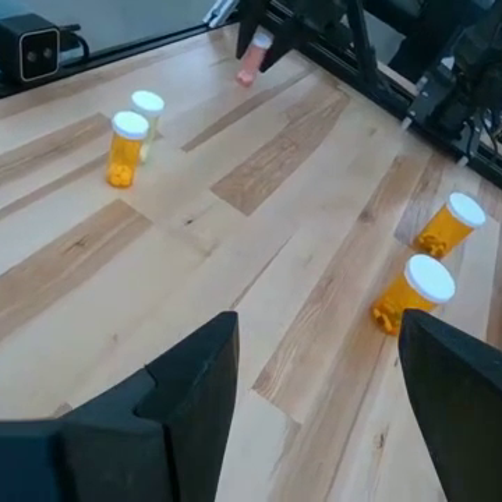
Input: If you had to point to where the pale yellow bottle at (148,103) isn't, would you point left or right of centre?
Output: right
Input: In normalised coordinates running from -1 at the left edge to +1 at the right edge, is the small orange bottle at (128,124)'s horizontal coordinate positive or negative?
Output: negative
